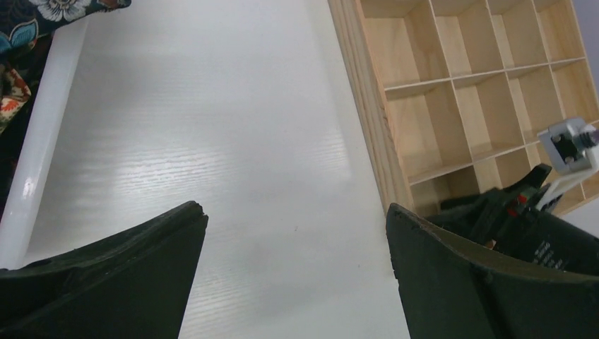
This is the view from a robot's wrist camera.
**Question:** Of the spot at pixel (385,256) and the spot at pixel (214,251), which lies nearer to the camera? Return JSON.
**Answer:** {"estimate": "spot at pixel (214,251)"}

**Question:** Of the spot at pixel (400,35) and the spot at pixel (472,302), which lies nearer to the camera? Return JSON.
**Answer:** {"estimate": "spot at pixel (472,302)"}

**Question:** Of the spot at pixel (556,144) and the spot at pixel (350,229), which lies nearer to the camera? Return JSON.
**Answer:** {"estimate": "spot at pixel (556,144)"}

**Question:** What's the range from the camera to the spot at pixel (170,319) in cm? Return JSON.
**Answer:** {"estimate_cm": 11.2}

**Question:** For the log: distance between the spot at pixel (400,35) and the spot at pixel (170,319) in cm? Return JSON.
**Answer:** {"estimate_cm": 41.9}

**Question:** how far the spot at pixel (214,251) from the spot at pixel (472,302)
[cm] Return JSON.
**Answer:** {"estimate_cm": 26.0}

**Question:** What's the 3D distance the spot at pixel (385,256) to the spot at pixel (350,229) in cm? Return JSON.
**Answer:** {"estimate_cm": 5.9}

